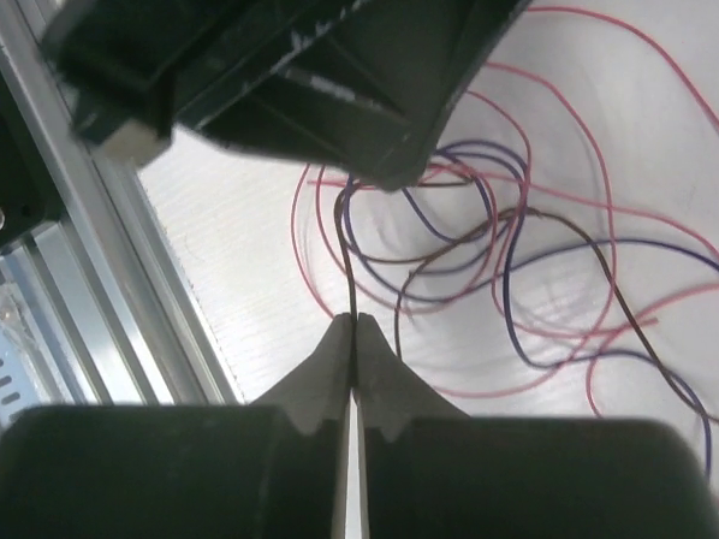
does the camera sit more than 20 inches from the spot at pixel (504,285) no
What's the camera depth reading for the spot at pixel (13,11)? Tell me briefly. Roughly 9.2 inches from the viewpoint.
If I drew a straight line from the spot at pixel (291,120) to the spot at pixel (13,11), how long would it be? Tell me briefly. approx 9.1 inches
